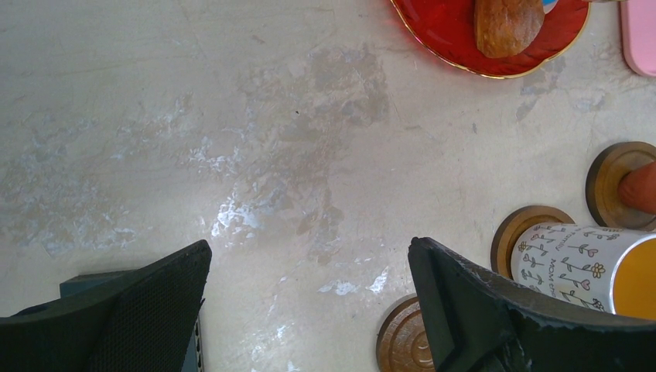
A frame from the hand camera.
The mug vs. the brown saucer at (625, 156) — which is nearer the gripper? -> The mug
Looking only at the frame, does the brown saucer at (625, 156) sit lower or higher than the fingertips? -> Higher
